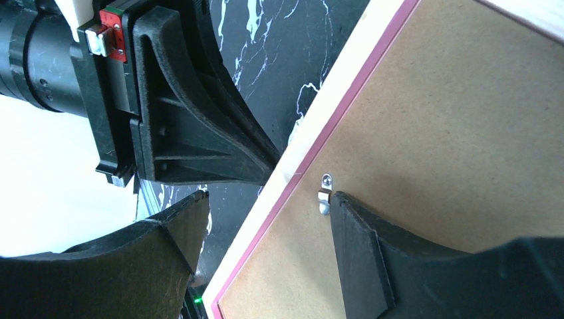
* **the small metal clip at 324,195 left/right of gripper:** right
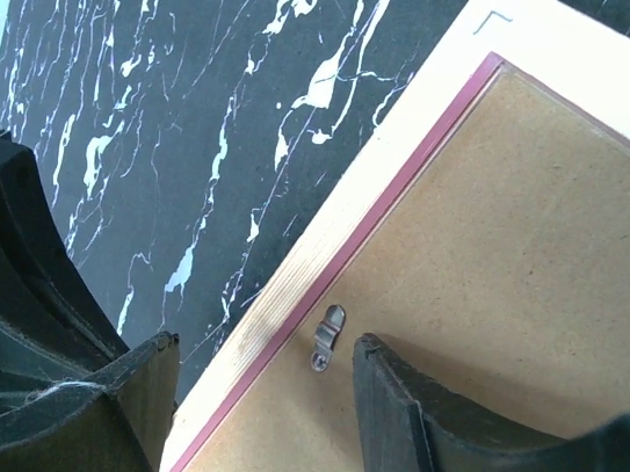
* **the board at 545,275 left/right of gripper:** right
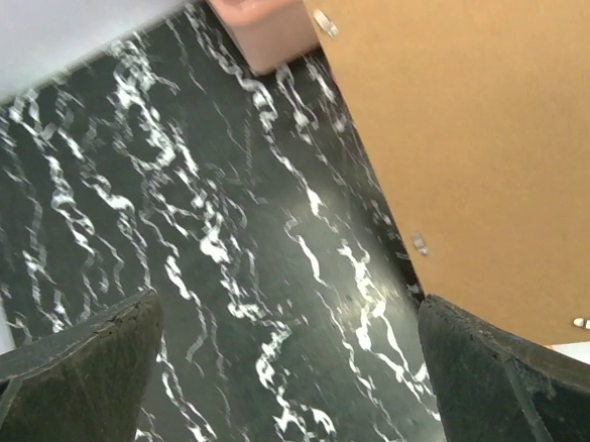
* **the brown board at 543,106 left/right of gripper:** right
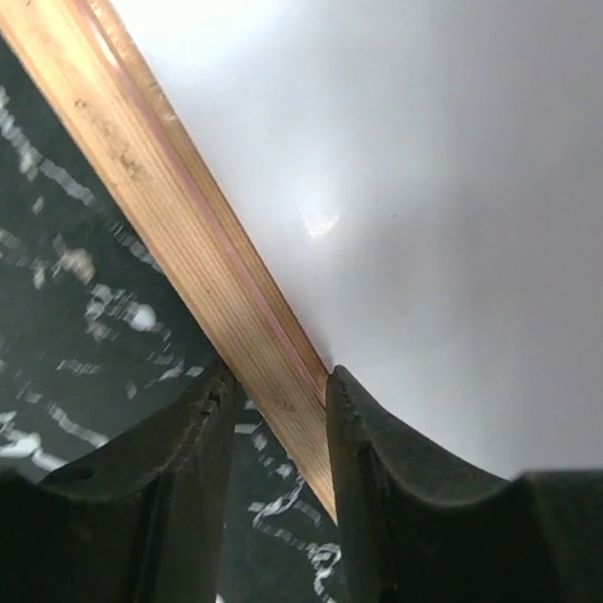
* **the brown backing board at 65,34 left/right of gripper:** left
